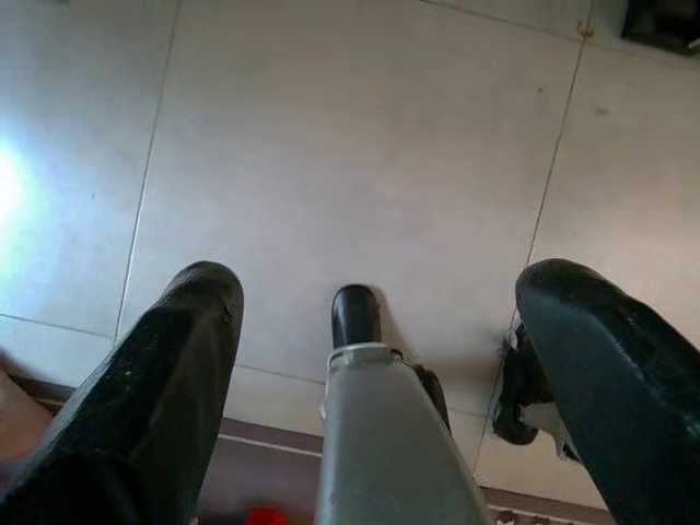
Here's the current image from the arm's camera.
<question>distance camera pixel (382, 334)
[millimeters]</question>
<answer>677 mm</answer>
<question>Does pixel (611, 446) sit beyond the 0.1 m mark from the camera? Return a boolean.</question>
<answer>false</answer>
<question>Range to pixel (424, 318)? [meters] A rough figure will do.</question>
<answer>0.68 m</answer>
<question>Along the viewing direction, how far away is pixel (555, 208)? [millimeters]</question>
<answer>677 mm</answer>
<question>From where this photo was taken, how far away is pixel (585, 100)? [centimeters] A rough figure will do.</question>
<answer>67 cm</answer>
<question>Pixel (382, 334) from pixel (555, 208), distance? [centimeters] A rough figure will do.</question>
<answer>32 cm</answer>
